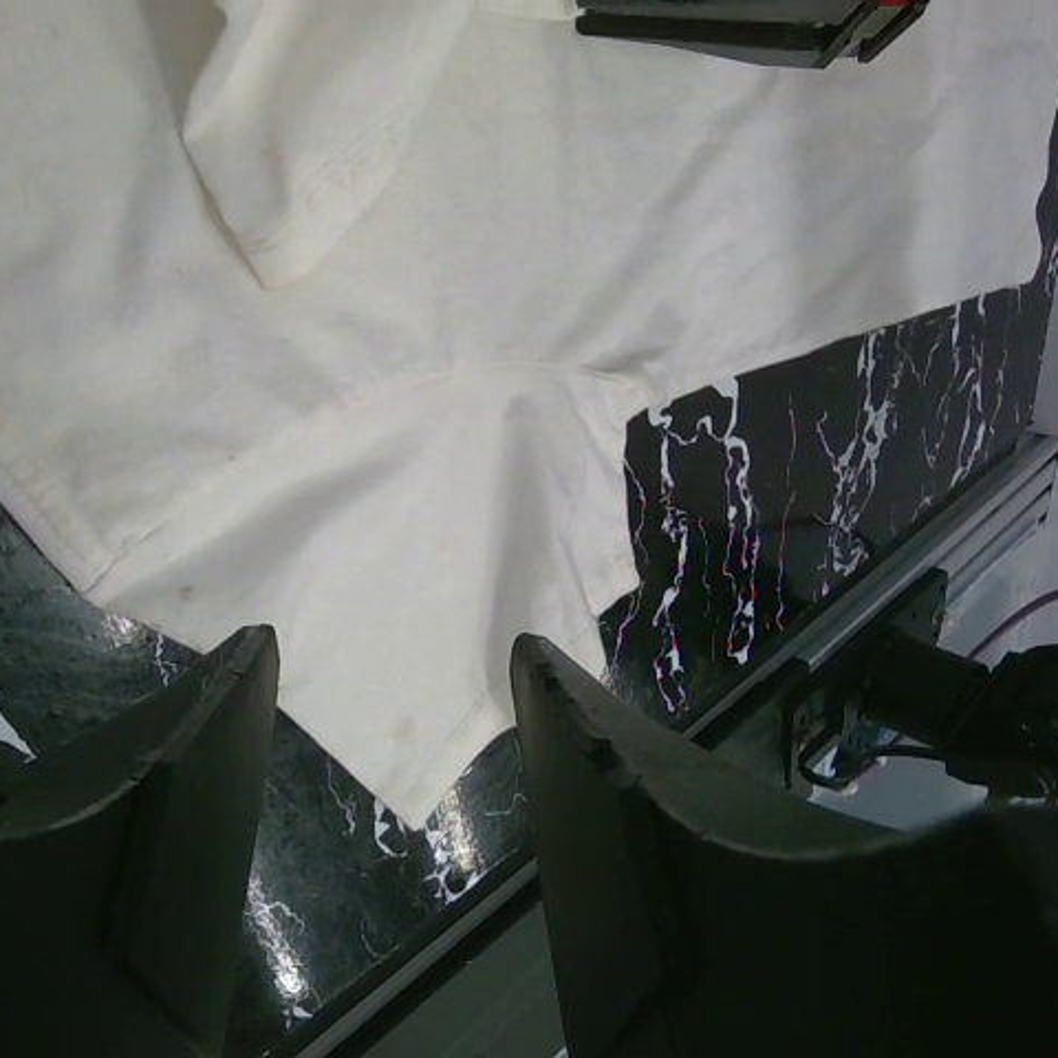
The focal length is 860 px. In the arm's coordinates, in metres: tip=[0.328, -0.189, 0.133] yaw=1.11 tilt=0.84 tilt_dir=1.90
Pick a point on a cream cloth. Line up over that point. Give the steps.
Cream cloth: at (358, 444)
Spot straight below the gripper: (140, 503)
Error right in the picture ≈ 0.073 m
Error up in the picture ≈ 0.008 m
Picture right, in the arm's axes = (cos(yaw), sin(yaw)) = (cos(1.11), sin(1.11)) = (0.445, 0.896)
Picture up, in the arm's axes = (-sin(yaw), cos(yaw)) = (-0.896, 0.445)
Move = error right · picture right + error up · picture up = 0.073 · (0.445, 0.896) + 0.008 · (-0.896, 0.445) = (0.025, 0.069) m
New position = tip + move = (0.328, -0.189) + (0.025, 0.069) = (0.353, -0.120) m
Length of the move = √(0.025² + 0.069²) = 0.073 m
Lined up already (within 0.02 m)? 0.073 ≥ 0.02, so no
